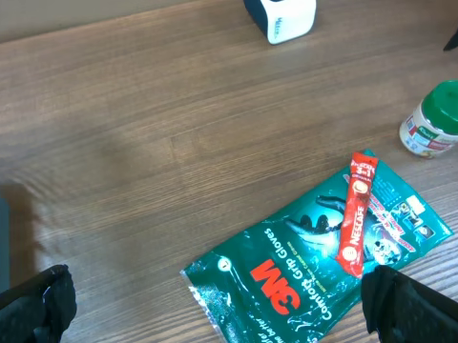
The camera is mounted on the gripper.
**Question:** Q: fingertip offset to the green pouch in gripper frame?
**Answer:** 55 millimetres right, 184 millimetres down and 169 millimetres forward to reach the green pouch.

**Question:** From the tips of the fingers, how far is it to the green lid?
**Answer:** 379 millimetres from the fingertips.

